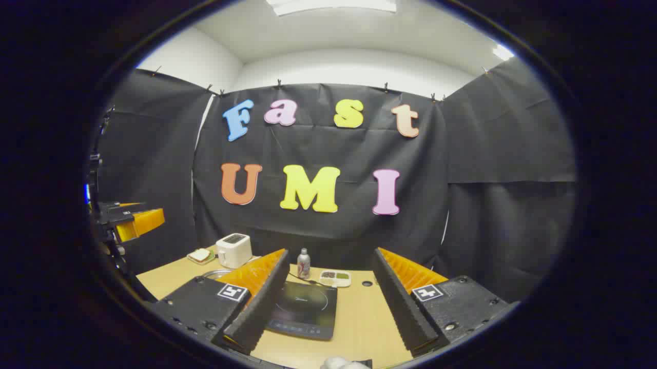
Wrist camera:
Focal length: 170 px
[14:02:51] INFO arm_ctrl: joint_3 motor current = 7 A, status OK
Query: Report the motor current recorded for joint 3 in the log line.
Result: The motor current for joint 3 was 7 A.
Query: Compute the depth of the surface at 329,145 in camera coordinates. Use centimetres.
Result: Around 97.1 cm.
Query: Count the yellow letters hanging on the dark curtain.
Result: Two
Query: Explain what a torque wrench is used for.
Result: A torque wrench is used to tighten a bolt or nut to a specific torque.
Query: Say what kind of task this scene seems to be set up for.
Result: A kitchen or cooking task
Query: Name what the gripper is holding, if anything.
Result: Nothing, the jaws are open
